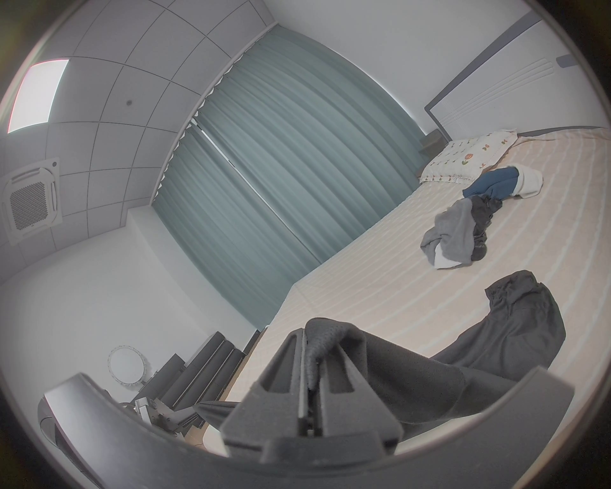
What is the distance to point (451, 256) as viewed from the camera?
359 millimetres

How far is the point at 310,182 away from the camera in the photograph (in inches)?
62.50

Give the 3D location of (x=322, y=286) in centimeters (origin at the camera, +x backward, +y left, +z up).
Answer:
(-105.7, -11.7, -27.2)

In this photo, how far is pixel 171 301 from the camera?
6.329ft

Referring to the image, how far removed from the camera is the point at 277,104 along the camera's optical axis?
54.52 inches

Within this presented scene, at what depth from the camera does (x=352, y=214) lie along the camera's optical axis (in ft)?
5.232

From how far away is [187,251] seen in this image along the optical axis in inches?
90.78

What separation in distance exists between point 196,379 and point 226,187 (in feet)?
7.631

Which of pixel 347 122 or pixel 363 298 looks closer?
pixel 363 298

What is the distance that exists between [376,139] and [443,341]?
1.657m

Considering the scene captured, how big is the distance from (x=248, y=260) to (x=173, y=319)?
4.728 feet

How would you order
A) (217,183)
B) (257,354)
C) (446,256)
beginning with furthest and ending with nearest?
(217,183) → (257,354) → (446,256)

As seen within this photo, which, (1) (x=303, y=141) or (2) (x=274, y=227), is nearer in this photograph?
(1) (x=303, y=141)

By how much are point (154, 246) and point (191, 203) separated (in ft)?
3.051

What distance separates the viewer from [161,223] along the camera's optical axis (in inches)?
88.34

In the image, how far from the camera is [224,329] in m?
2.127

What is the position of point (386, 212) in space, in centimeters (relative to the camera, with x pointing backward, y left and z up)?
(-151.3, -81.1, 31.4)

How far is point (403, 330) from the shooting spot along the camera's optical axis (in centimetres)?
36.6

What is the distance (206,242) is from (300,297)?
1.718 m

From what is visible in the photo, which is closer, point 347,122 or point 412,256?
point 412,256

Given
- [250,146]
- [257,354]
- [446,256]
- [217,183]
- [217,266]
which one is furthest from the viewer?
[217,266]

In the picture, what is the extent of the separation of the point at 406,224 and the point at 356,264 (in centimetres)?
37.2

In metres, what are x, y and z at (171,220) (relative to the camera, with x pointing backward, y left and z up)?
(-2.204, 2.179, 0.396)
